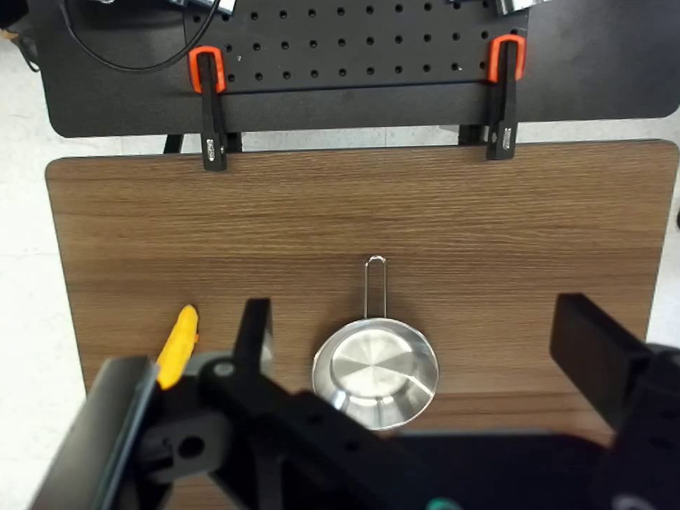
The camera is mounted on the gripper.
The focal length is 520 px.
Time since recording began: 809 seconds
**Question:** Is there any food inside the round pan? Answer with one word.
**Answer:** No

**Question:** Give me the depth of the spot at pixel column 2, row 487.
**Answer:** About 60 inches.

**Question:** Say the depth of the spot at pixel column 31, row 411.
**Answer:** About 56 inches.

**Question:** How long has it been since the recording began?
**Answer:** It has been 809 seconds since the recording began.

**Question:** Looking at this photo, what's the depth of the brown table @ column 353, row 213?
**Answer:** About 20 inches.

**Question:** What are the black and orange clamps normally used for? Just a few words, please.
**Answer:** holding things in place

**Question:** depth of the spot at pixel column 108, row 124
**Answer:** About 19 inches.

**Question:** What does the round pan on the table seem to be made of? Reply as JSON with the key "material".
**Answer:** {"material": "metal"}

